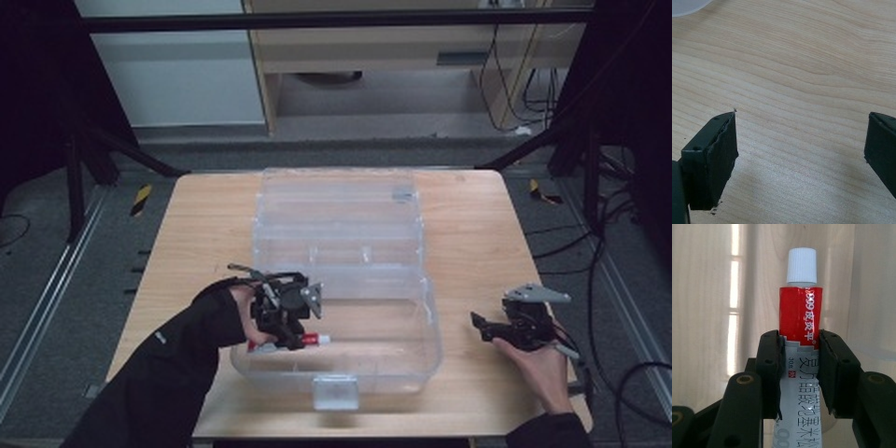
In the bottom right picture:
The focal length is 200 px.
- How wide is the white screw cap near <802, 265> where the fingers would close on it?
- The width across the white screw cap near <802, 265> works out to 13 millimetres.
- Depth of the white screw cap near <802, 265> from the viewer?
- By my estimate, the white screw cap near <802, 265> is 92 millimetres from the camera.
